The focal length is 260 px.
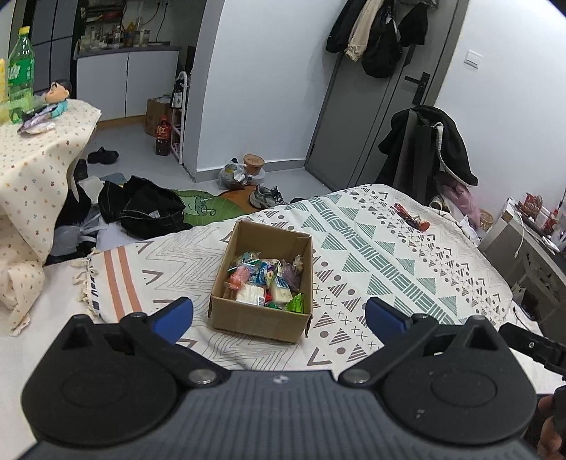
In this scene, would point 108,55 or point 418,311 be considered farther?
point 108,55

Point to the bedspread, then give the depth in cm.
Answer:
(389, 269), 65.3 cm

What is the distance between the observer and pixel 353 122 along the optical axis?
1636mm

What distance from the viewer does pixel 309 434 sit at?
0.042 metres

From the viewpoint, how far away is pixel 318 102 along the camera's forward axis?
174.6 cm

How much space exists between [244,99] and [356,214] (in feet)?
3.458

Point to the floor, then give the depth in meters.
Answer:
(132, 152), 1.703 meters

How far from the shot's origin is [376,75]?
1.313 m

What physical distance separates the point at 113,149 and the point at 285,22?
1.537 m

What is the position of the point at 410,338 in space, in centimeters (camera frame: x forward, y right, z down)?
(7.6, 4.4, 3.4)

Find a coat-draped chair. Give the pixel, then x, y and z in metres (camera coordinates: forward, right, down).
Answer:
(428, 149), at (0.894, 0.598, -0.348)

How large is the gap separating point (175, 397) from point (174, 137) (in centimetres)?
192.7

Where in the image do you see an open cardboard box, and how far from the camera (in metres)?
(260, 320), 0.394 metres

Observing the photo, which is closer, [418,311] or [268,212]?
[418,311]

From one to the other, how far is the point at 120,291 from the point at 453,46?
5.788 feet

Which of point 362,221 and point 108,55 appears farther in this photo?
point 108,55

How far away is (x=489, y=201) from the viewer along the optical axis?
1045mm

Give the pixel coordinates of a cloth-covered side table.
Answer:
(39, 156)

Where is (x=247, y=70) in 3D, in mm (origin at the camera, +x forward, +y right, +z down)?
(1285, -186, -944)

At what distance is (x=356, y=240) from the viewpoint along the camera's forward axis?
72.6 cm

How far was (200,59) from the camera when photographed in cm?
119.3

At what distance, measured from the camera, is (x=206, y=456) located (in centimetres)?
3.5
